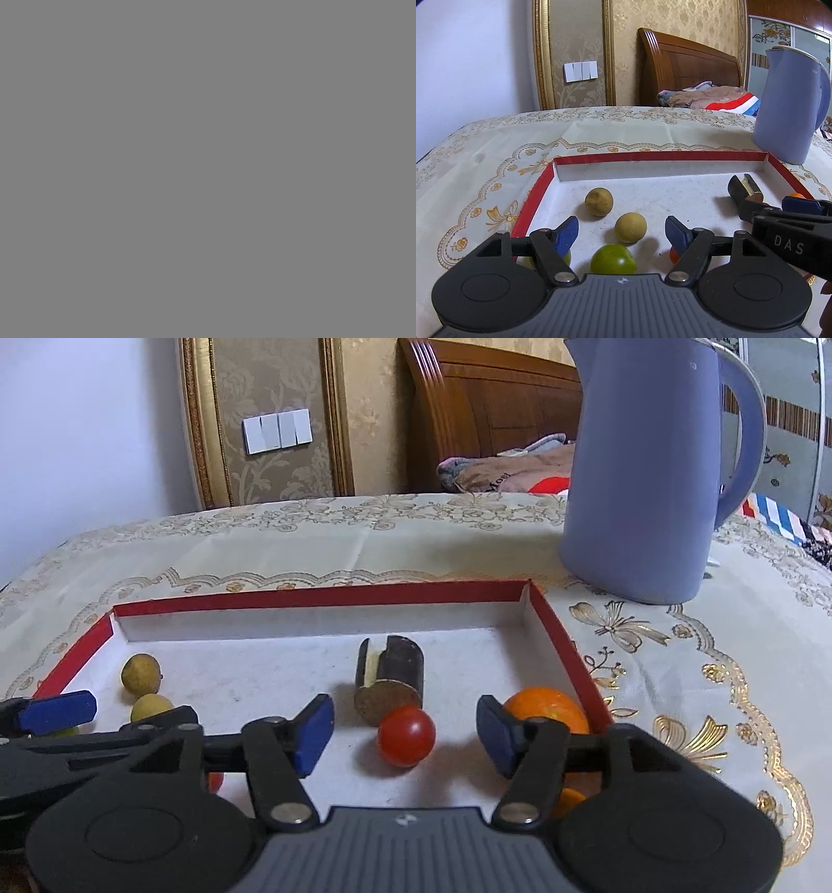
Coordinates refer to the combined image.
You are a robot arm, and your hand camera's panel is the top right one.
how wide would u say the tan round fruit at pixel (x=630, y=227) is 29 millimetres
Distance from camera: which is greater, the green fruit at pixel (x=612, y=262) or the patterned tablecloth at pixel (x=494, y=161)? the patterned tablecloth
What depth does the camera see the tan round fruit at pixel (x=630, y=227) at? 160 millimetres
